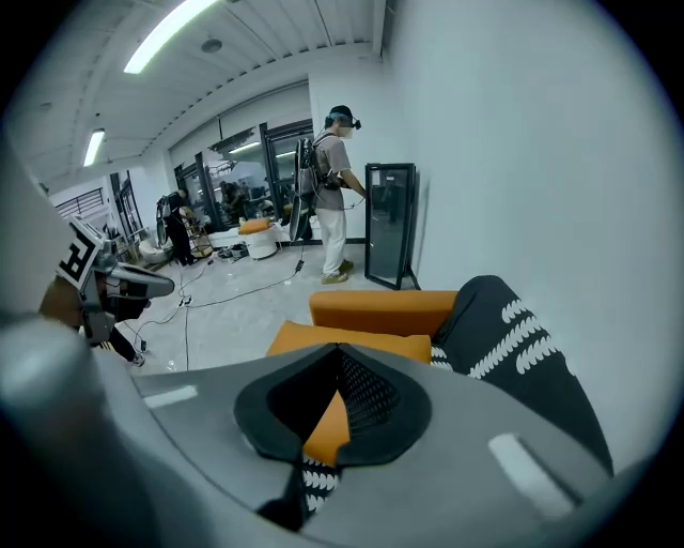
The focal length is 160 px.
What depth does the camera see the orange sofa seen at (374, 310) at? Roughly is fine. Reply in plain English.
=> Seen from the camera, the orange sofa seen at (374, 310) lies at a depth of 53 centimetres.
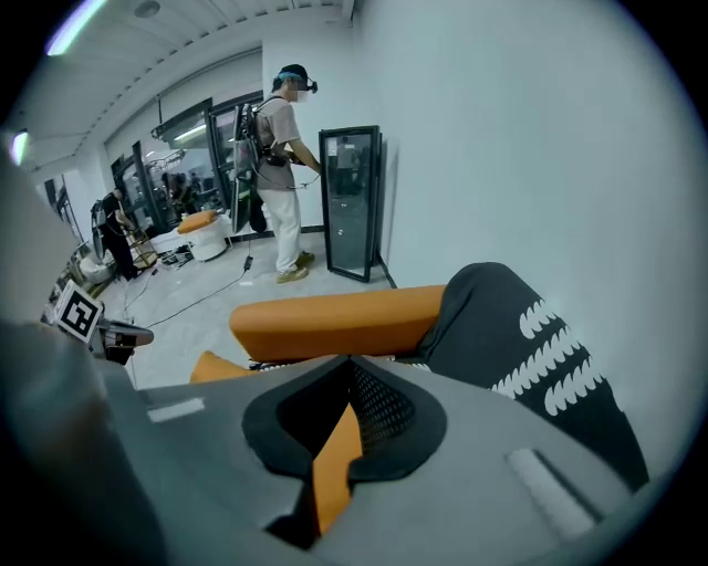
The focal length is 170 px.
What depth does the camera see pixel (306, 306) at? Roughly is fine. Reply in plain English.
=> Seen from the camera, pixel (306, 306) lies at a depth of 37 centimetres.
